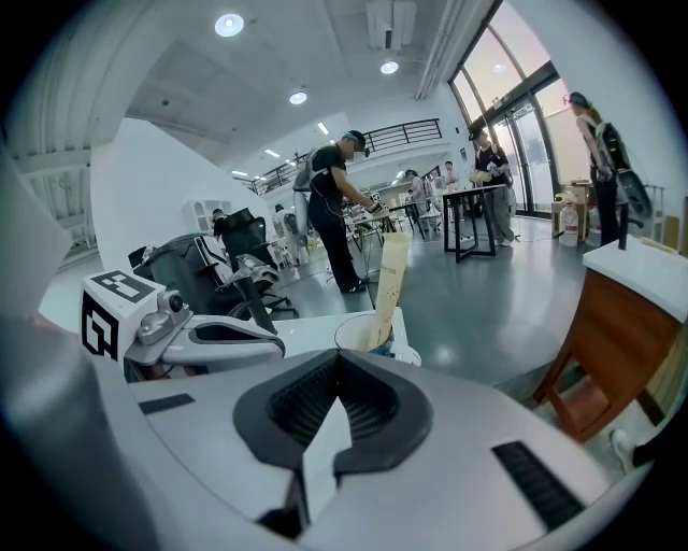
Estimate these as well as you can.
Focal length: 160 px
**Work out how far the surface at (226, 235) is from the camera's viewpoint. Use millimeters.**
1460 millimeters.

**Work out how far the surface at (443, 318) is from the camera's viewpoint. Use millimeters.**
935 millimeters.

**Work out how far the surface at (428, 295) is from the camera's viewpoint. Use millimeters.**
1211 millimeters.

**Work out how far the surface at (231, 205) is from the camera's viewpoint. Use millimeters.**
2945 millimeters.

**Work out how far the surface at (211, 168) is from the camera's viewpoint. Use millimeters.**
2403 millimeters.

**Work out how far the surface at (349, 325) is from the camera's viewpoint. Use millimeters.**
224 millimeters.

